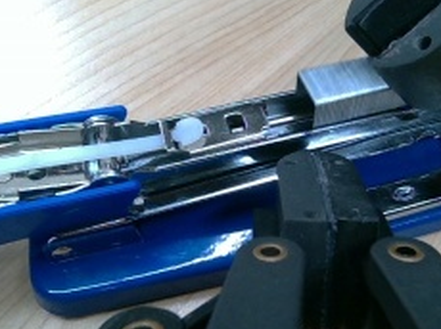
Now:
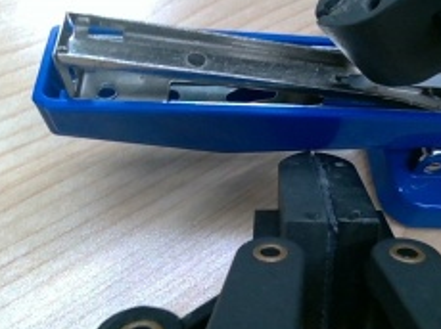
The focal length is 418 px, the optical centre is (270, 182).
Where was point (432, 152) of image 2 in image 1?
[49, 238]
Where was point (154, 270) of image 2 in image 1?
out of view
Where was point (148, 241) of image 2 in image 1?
out of view
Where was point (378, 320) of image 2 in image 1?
on the gripper
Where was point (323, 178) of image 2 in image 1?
on the gripper
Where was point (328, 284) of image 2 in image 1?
on the gripper
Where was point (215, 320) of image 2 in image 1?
on the gripper
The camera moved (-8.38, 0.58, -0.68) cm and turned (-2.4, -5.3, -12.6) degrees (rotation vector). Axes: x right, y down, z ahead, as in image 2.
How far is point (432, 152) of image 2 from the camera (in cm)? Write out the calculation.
In image 1: (49, 238)
Lens distortion: small
With the camera's turn undone = (49, 238) rotated by (2.4, 5.3, 12.6) degrees = (92, 175)
Disparity in x = 92 − 432 = -340 px
Pixels from centre = 92 − 270 = -178 px
Depth = (focal length × move right − pixels from centre × move ahead) / disparity = (418 × (-8.38) − (-178) × (-0.68)) / (-340) = (-3502.84 − 121.04) / (-340) = -3623.88 / (-340) = 10.7 cm
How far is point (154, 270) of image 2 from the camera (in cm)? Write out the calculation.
In image 1: out of view, so can't triangulate
Estimated depth ≈ 10.3 cm
